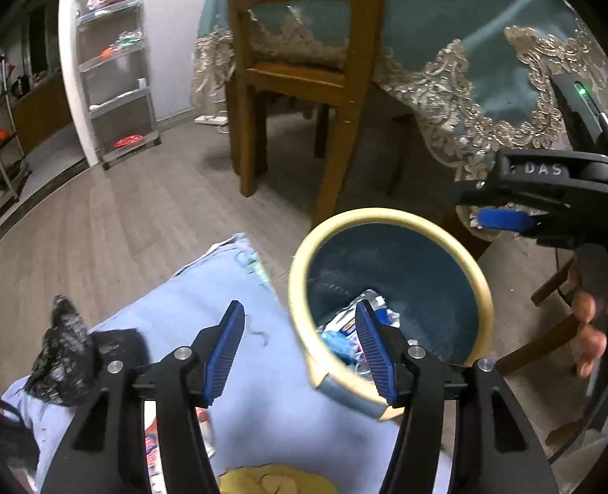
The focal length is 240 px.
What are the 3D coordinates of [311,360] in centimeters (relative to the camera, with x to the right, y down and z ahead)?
(0.7, 10.2, 20.2)

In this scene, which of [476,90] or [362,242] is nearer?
[476,90]

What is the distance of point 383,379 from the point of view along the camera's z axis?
0.237ft

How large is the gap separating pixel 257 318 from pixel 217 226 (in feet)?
1.589

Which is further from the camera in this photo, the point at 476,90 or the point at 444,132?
the point at 444,132

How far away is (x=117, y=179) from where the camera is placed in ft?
2.655

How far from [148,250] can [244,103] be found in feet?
1.579

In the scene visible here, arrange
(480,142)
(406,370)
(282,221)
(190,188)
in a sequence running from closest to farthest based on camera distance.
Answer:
(406,370) < (480,142) < (282,221) < (190,188)

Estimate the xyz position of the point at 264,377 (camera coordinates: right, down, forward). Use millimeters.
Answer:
(-37, 123, 204)

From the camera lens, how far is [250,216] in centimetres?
69.5

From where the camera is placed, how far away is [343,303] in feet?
1.515

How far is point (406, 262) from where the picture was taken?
38.0 centimetres

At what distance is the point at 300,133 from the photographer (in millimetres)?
1105

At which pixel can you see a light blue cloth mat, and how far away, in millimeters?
(192, 301), 247 millimeters

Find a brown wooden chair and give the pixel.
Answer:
(350,124)

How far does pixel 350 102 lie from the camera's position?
1.167 feet

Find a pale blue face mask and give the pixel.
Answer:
[336, 342]

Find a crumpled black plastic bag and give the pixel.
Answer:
(68, 367)

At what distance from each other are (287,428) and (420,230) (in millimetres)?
306

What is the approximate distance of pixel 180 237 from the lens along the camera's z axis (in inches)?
24.55

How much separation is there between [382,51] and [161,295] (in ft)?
1.576
